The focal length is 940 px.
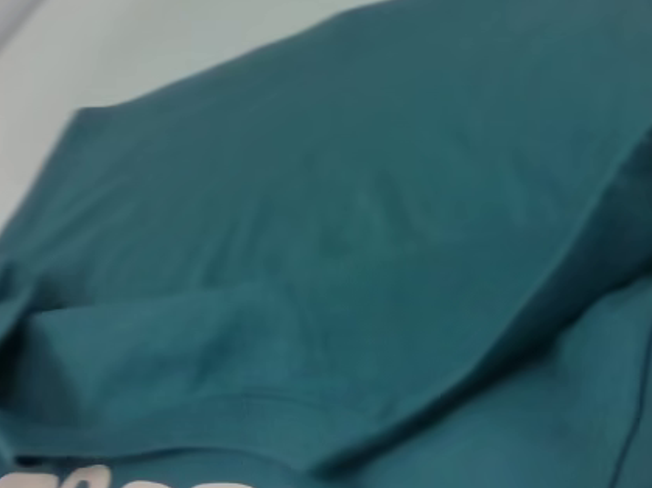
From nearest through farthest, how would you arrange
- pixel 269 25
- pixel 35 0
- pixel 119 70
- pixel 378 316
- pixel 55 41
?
pixel 378 316 → pixel 269 25 → pixel 119 70 → pixel 55 41 → pixel 35 0

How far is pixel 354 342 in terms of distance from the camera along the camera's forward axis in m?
0.36

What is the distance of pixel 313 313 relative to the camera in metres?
0.38

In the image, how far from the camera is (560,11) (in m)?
0.44

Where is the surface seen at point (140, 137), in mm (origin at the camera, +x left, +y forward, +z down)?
(123, 629, -71)

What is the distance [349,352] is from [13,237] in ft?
1.15

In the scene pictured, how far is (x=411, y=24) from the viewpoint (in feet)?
1.71

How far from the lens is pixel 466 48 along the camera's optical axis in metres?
0.47

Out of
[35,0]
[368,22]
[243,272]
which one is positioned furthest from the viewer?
[35,0]

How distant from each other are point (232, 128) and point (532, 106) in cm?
21.1

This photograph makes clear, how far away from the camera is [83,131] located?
698 mm

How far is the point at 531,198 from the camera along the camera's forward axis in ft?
1.19

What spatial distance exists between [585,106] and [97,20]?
63.2cm

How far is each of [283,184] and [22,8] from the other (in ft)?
2.38

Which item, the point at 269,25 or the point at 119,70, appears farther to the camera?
the point at 119,70

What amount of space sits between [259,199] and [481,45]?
0.13 m

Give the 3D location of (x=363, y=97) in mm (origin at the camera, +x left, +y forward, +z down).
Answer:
(-20, 494, -77)

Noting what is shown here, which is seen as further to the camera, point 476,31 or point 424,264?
point 476,31

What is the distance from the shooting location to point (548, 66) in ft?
1.36

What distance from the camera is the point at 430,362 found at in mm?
327

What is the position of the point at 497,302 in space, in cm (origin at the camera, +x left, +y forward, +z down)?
(-6.0, 33.1, 2.1)

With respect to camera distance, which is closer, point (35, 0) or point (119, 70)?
point (119, 70)

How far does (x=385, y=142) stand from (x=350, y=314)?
113mm
